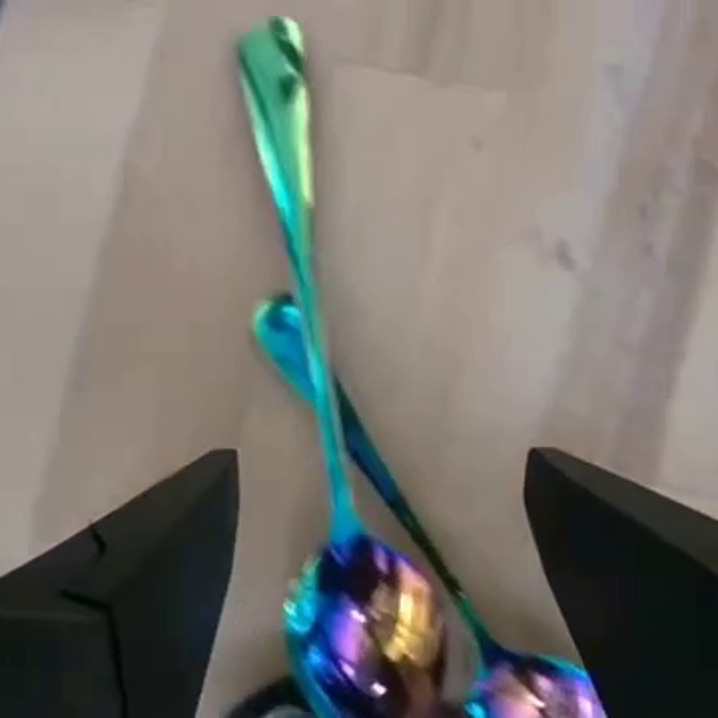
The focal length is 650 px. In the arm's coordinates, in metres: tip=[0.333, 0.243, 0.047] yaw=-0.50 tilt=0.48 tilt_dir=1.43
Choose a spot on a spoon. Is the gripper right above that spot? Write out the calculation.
Spoon: at (529, 685)
Where the gripper would land: (395, 457)
Gap right in the image ~ 0.029 m
Gap up in the image ~ -0.049 m
Image right, in the arm's axes = (cos(yaw), sin(yaw)) = (cos(-0.50), sin(-0.50)) = (0.878, -0.479)
Image up, in the arm's axes = (-sin(yaw), cos(yaw)) = (0.479, 0.878)
Move = gap right * image right + gap up * image up = 0.029 * (0.878, -0.479) + (-0.049) * (0.479, 0.878) = (0.002, -0.057) m
New position = tip + move = (0.333, 0.243) + (0.002, -0.057) = (0.335, 0.186) m
Distance to move = sqrt(0.002**2 + (-0.057)**2) = 0.057 m
Lined up (within 0.02 m)? 0.057 >= 0.02, so no
